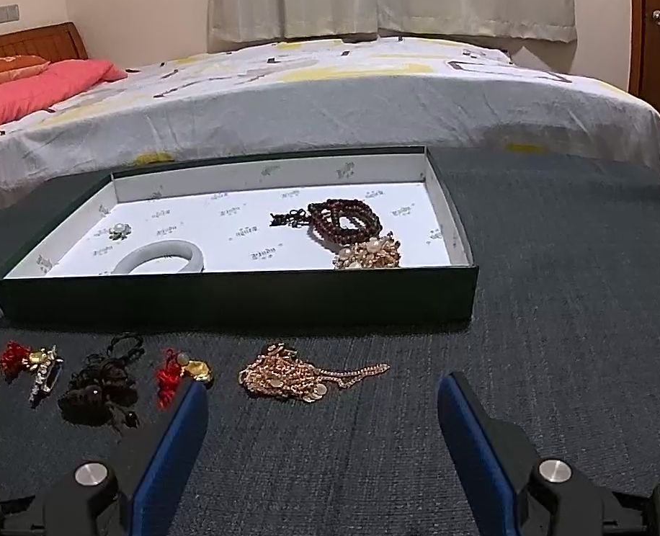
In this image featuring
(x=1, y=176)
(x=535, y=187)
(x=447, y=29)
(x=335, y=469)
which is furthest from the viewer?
(x=447, y=29)

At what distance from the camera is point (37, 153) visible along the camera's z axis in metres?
0.707

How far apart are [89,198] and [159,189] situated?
75 millimetres

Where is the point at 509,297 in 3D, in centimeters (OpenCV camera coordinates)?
(10.7, 1.7, 25.0)

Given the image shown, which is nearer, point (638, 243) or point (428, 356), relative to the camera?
point (428, 356)

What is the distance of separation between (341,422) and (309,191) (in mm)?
265

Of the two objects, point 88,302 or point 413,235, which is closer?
point 88,302

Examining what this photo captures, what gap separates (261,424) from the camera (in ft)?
0.611

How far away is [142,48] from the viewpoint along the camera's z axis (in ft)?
6.448

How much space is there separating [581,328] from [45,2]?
263.6 cm

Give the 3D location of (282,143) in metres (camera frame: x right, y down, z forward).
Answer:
(-0.070, -0.185, 0.632)

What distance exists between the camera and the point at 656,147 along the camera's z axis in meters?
0.536

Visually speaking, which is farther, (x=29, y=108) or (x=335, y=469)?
(x=29, y=108)

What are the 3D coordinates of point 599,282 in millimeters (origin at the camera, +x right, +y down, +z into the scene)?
(177, 9, 252)

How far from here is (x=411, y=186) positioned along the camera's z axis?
0.400 metres

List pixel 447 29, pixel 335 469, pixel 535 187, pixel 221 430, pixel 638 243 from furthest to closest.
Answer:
pixel 447 29
pixel 535 187
pixel 638 243
pixel 221 430
pixel 335 469

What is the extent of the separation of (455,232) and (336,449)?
16.0cm

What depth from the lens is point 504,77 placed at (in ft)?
1.907

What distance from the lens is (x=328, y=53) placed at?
1.198m

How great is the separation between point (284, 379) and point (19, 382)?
6.56 inches

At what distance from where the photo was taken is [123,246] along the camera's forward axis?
34.8 centimetres

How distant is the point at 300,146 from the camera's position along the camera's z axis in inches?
24.75

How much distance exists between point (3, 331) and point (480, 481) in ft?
1.054
